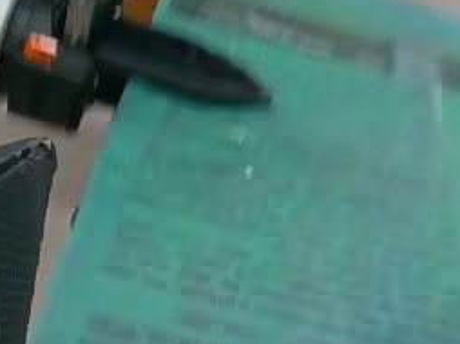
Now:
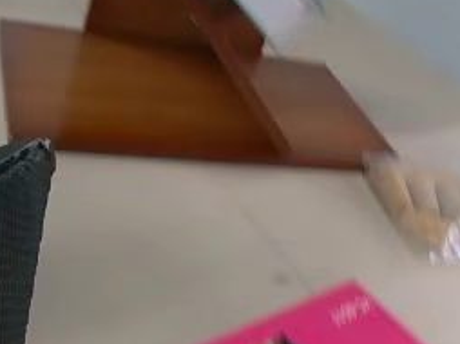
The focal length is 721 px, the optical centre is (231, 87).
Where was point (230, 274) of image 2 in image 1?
hidden
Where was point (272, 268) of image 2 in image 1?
hidden
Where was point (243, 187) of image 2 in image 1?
hidden
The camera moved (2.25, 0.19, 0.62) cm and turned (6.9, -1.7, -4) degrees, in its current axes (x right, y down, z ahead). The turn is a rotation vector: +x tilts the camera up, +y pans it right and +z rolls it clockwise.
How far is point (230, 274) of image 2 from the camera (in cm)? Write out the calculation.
Same point in image 1: hidden, so can't triangulate
Estimated depth ≈ 37.2 cm
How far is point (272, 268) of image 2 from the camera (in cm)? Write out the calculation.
Same point in image 1: hidden, so can't triangulate
Estimated depth ≈ 38.5 cm
